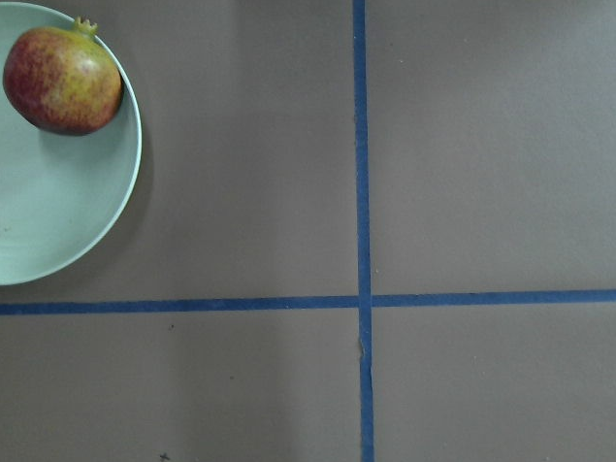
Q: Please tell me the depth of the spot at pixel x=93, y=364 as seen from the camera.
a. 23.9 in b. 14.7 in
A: b
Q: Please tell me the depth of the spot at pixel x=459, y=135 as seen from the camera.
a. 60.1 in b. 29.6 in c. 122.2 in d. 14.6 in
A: d
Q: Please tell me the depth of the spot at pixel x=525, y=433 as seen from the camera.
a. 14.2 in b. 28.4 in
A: a
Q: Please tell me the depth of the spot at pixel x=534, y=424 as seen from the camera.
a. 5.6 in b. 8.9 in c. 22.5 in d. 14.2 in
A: d
